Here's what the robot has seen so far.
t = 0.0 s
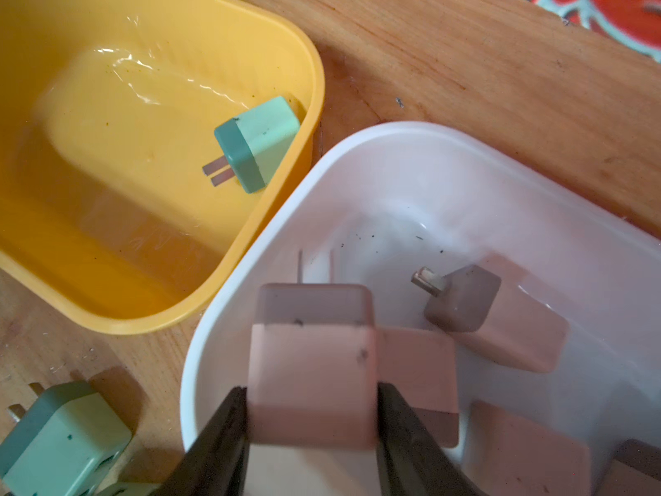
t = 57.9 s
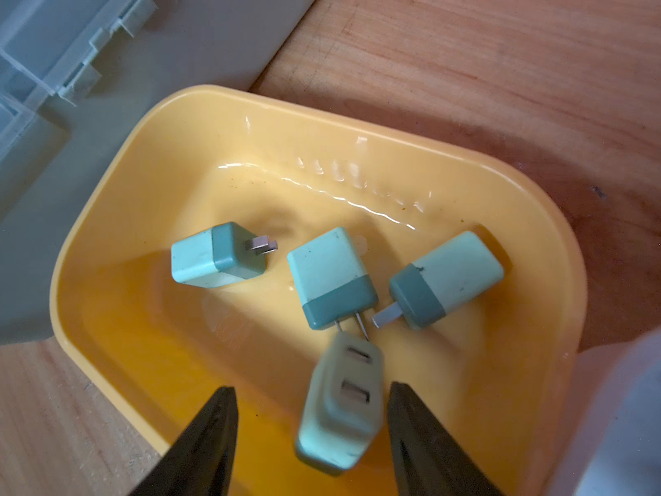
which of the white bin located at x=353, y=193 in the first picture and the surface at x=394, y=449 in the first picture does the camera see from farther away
white bin located at x=353, y=193 in the first picture
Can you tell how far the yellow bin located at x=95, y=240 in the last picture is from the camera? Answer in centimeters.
16.8
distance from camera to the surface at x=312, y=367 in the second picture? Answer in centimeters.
17.3
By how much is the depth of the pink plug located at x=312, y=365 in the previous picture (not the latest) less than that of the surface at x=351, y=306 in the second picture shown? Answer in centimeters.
7.2
